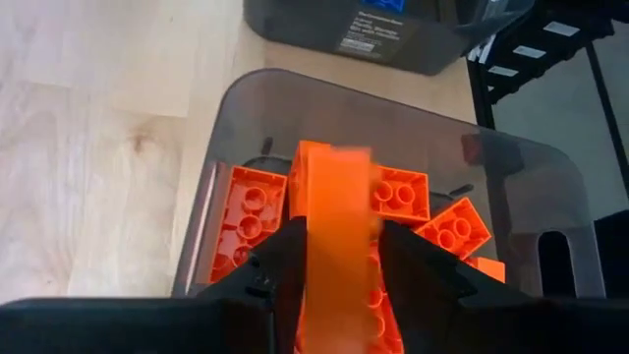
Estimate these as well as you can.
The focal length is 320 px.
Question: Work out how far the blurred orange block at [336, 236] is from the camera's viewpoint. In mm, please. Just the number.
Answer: 95

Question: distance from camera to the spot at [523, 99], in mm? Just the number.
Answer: 1415

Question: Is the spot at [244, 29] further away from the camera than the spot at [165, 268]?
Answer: yes

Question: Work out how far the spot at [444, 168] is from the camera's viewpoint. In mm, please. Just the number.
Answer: 210

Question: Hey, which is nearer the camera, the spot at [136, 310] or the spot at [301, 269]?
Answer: spot at [136, 310]

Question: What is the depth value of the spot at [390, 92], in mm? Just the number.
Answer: 257

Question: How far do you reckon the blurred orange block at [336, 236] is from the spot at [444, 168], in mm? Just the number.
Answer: 142

